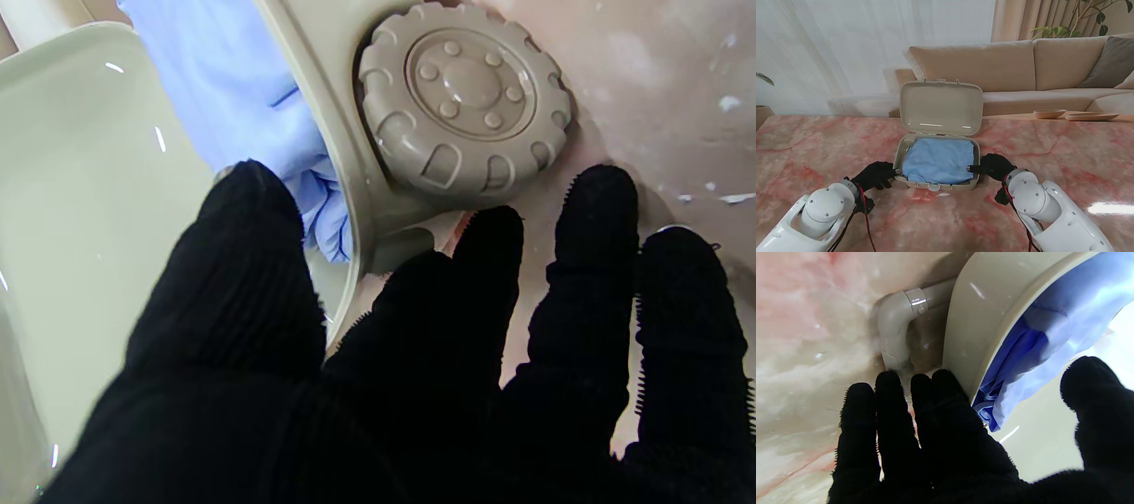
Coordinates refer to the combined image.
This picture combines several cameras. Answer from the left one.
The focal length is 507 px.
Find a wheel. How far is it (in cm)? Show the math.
Position in the image: (465, 98)
Opposite edges: (358, 68), (566, 138)
Size in pixels = √((566 - 358)² + (138 - 68)²) = 219 px
Physical size ≈ 5.5 cm
Distance from the camera = focal length · physical size / size in pixels = 507 · 5.5 / 219 = 12.7 cm
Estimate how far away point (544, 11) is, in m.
0.14
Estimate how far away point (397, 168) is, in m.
0.12
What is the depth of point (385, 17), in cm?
13.4
